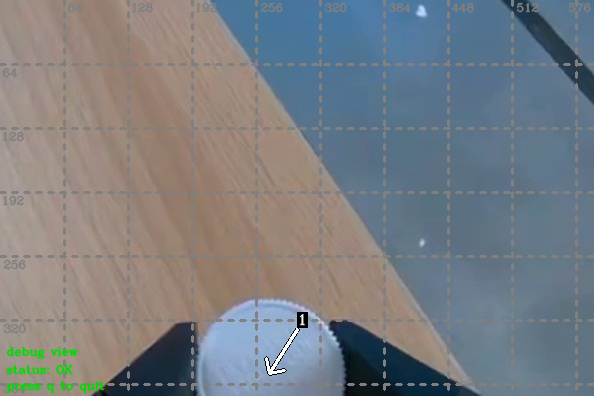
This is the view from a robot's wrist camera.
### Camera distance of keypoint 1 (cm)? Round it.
9

